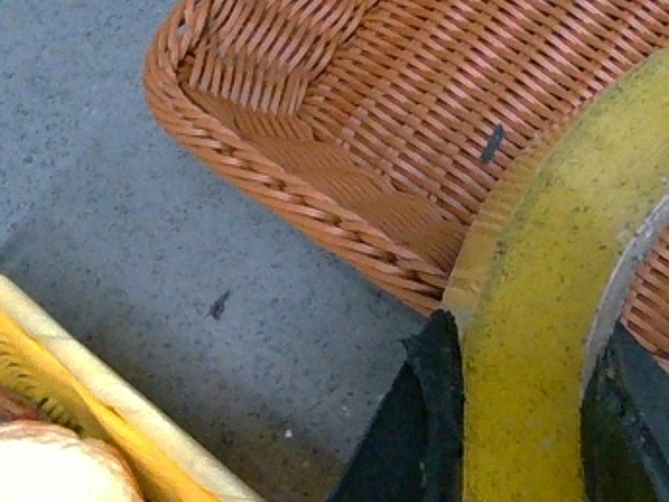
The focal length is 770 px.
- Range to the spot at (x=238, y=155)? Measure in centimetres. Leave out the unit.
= 25.9
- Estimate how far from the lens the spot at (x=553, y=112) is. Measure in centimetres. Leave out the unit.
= 28.6
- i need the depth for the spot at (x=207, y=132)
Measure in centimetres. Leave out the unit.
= 26.6
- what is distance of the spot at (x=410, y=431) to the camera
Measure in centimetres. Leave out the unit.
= 7.7
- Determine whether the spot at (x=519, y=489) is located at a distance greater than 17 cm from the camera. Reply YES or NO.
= NO
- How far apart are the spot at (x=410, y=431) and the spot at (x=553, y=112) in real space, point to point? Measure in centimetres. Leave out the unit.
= 23.4
